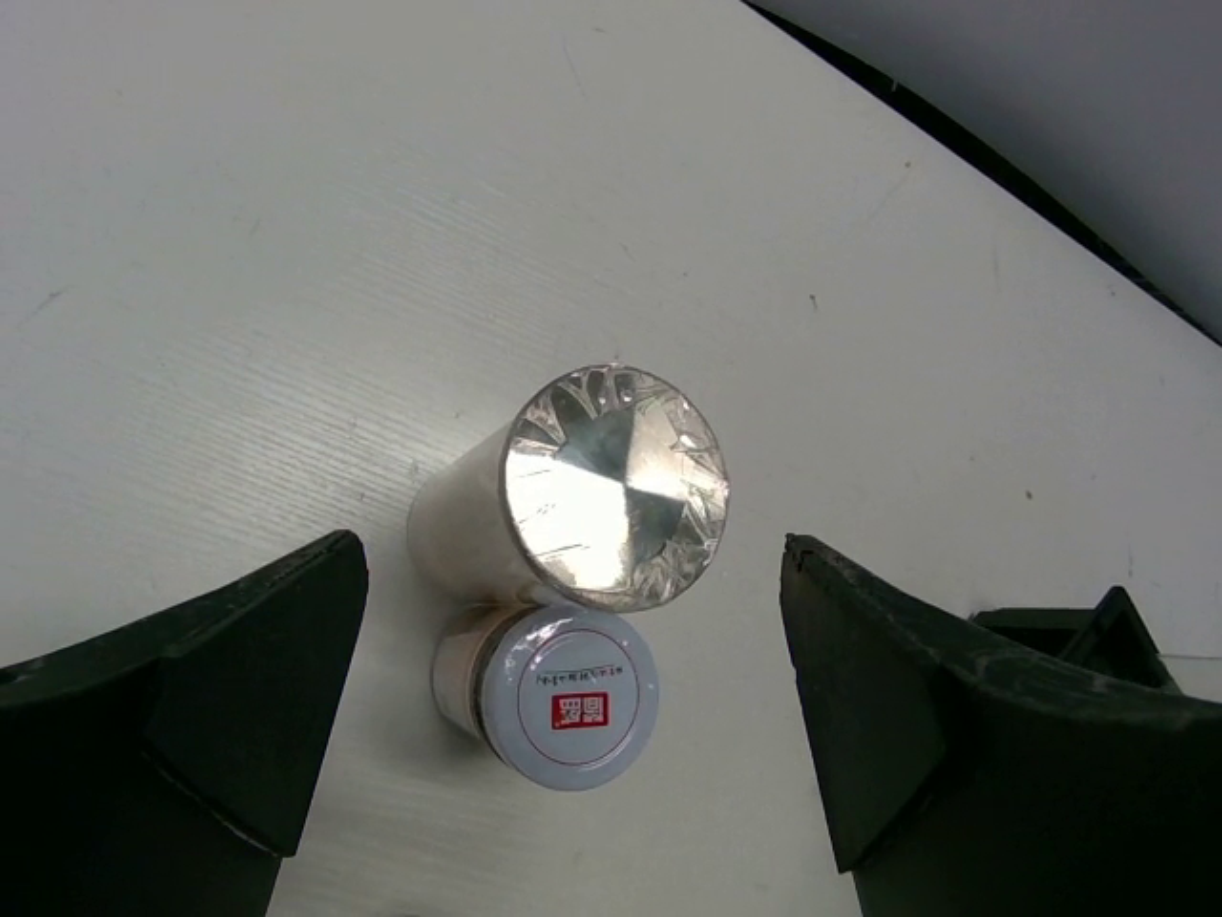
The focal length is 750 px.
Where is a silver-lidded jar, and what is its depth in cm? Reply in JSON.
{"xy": [592, 501], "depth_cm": 20.1}
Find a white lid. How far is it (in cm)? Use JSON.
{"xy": [569, 677], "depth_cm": 25.1}
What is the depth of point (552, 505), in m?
0.197
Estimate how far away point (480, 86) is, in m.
0.381
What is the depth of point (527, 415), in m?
0.199
